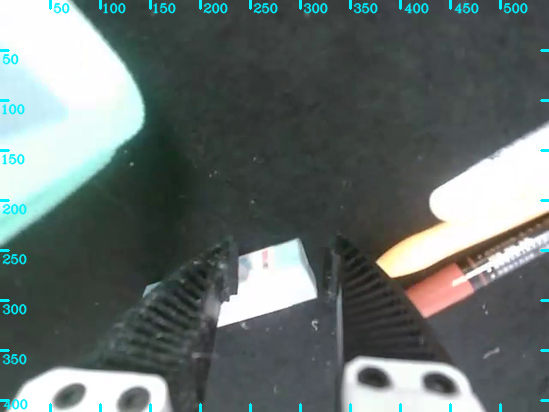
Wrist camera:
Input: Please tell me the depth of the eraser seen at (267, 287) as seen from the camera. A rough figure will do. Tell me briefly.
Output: The camera is 137 mm from the eraser seen at (267, 287).
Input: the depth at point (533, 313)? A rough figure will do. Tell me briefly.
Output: It's 150 mm away.
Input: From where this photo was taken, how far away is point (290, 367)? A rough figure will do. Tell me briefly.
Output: Looks like 163 mm.
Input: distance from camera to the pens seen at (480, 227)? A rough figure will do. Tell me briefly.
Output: It's roughly 129 mm from the lens.
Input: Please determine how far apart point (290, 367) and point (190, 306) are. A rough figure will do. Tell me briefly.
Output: My estimate is 82 mm.
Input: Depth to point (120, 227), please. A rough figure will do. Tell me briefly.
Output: Estimated at 139 mm.
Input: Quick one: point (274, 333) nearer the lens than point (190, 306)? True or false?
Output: False.
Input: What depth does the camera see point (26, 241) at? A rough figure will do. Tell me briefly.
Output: Roughly 141 mm from the viewpoint.
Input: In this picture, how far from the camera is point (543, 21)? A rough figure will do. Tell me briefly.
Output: The depth is 111 mm.
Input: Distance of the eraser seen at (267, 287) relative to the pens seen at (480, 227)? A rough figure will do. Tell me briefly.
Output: About 74 mm, straight-line.
